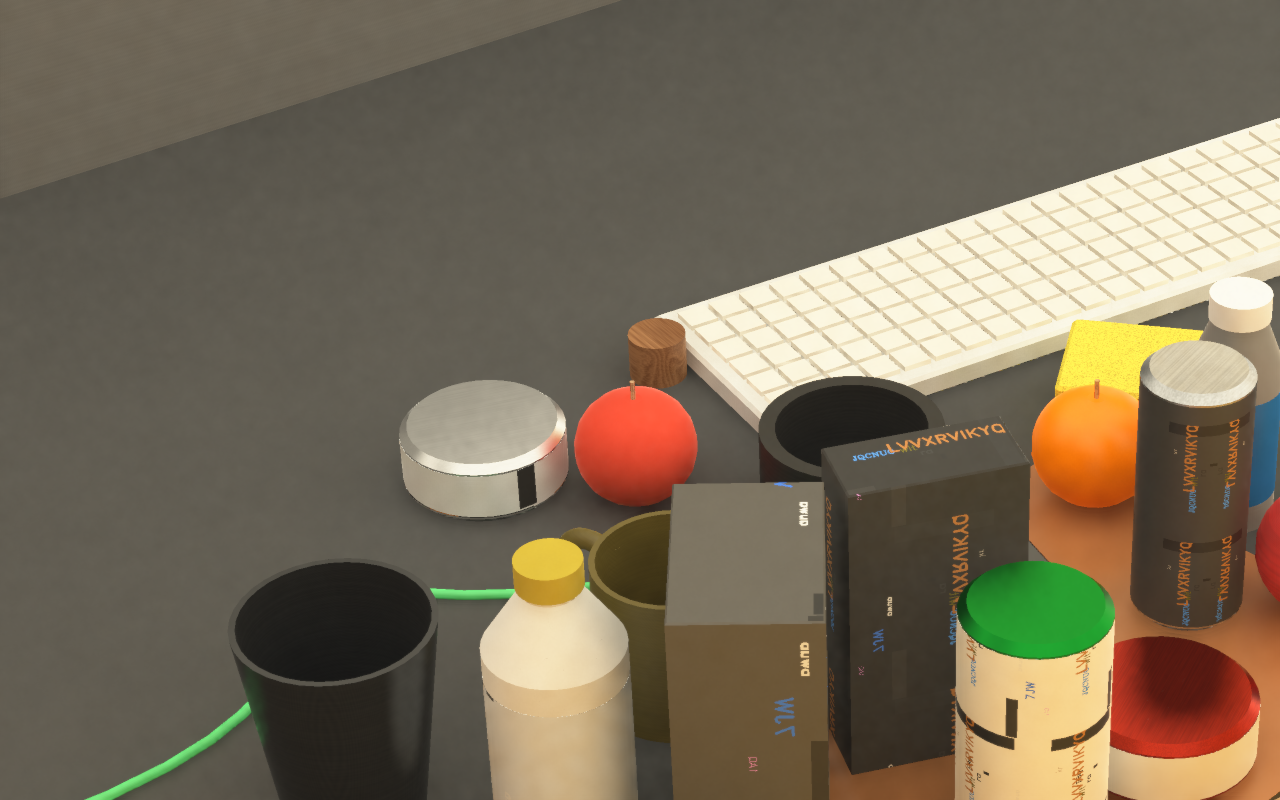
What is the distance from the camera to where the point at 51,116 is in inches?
76.39

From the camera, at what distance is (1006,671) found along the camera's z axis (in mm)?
1351

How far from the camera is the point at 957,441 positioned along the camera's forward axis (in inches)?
55.65

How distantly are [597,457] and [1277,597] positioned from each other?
338mm

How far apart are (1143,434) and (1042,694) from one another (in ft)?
0.632

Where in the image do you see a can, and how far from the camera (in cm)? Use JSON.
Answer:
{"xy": [484, 450], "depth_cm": 163.7}

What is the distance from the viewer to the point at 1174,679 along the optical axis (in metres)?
1.459

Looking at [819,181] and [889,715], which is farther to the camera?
[819,181]

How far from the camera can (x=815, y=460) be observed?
1668 mm

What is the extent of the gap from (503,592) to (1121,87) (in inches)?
24.27

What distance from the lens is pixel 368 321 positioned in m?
1.812

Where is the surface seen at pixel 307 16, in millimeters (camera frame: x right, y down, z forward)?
(-204, -235, 2005)

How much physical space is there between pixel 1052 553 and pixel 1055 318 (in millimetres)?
194

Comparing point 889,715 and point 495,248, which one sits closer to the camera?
point 889,715

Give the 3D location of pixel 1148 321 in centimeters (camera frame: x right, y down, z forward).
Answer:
(27.6, -4.3, 177.4)

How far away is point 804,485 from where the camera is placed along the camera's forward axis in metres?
1.393

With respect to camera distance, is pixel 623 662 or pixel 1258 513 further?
pixel 1258 513

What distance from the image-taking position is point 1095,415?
160.0 cm
